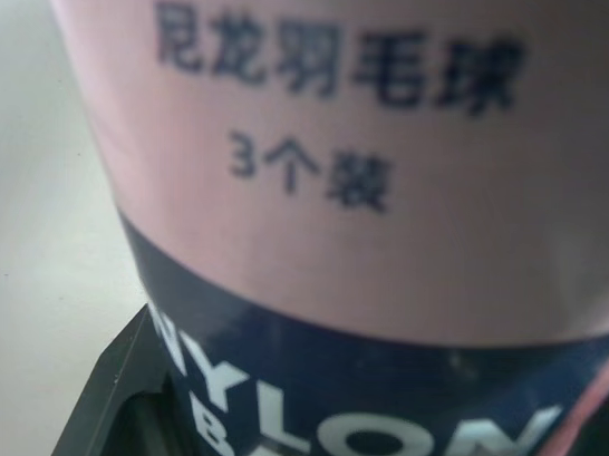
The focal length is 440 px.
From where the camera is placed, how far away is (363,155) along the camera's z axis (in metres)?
0.038

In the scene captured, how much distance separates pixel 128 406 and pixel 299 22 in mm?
53

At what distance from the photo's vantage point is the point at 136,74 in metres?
0.043

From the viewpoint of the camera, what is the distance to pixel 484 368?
50 mm

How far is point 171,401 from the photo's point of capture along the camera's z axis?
0.062 meters

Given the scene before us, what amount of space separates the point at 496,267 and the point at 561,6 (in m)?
0.022

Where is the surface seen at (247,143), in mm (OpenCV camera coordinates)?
(-5, -8, 39)

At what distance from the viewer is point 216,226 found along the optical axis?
46 millimetres

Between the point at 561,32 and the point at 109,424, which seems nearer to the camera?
the point at 561,32

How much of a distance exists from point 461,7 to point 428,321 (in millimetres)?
30

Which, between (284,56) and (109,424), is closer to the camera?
(284,56)

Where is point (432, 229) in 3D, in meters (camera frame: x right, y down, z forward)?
(0.012, 0.000, 0.041)

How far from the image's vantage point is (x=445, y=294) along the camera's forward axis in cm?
4.5

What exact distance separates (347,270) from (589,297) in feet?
0.082

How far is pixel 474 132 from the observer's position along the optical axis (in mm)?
36

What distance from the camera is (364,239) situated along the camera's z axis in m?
0.043

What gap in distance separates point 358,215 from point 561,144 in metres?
0.018

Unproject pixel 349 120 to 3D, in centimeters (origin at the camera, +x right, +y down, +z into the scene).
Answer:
(0.4, -0.9, 3.7)

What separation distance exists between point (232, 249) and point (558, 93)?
0.033 meters

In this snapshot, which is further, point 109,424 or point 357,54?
point 109,424

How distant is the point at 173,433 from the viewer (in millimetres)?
64
